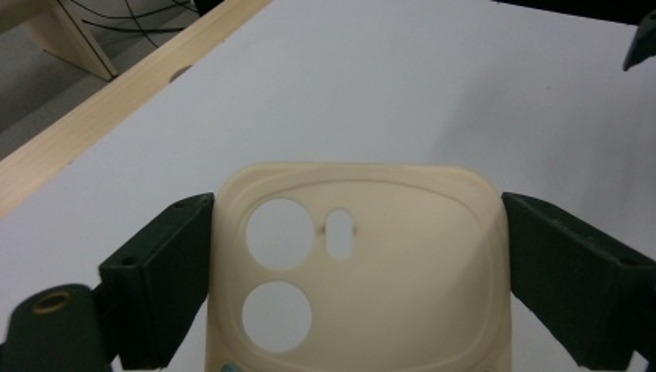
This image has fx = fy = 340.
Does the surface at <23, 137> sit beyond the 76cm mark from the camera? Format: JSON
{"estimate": true}
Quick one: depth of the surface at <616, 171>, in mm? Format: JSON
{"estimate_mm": 250}
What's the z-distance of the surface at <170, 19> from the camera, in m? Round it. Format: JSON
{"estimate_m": 1.66}
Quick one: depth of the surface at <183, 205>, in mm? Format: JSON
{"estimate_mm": 87}
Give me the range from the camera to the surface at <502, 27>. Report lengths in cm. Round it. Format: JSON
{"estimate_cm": 35}
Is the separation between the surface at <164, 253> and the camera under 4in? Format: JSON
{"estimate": true}
